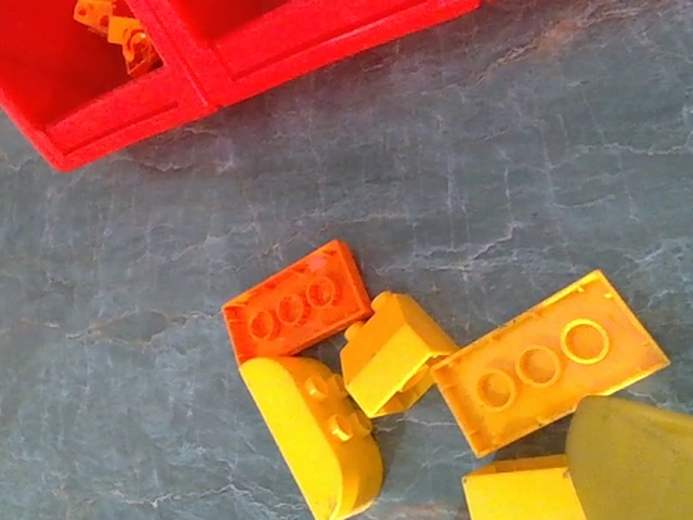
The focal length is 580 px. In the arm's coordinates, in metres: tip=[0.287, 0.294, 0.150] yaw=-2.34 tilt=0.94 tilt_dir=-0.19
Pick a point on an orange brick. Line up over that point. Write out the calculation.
Orange brick: pixel (582, 343)
Going straight down, the gripper lands at: (503, 398)
Offset right in the image ≈ 0.025 m
Offset up in the image ≈ 0.016 m
Image right, in the arm's axes = (cos(yaw), sin(yaw)) = (cos(-2.34), sin(-2.34)) = (-0.696, -0.718)
Image up, in the arm's axes = (-sin(yaw), cos(yaw)) = (0.718, -0.696)
Move = offset right * image right + offset up * image up = 0.025 * (-0.696, -0.718) + 0.016 * (0.718, -0.696) = (-0.006, -0.029) m
Goal = tip + move = (0.287, 0.294) + (-0.006, -0.029) = (0.281, 0.265) m
Length of the move = sqrt((-0.006)^2 + (-0.029)^2) = 0.030 m
Lined up before moving (within 0.02 m)? 0.030 >= 0.02, so no
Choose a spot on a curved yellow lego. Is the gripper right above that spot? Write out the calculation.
Curved yellow lego: pixel (321, 433)
Going straight down, the gripper lands at: (503, 398)
Offset right in the image ≈ -0.055 m
Offset up in the image ≈ -0.012 m
Image right, in the arm's axes = (cos(yaw), sin(yaw)) = (cos(-2.34), sin(-2.34)) = (-0.696, -0.718)
Image up, in the arm's axes = (-sin(yaw), cos(yaw)) = (0.718, -0.696)
Move = offset right * image right + offset up * image up = -0.055 * (-0.696, -0.718) + (-0.012) * (0.718, -0.696) = (0.030, 0.048) m
Goal = tip + move = (0.287, 0.294) + (0.030, 0.048) = (0.317, 0.342) m
Length of the move = sqrt(0.030^2 + 0.048^2) = 0.057 m
Lined up (within 0.02 m)? 0.057 >= 0.02, so no
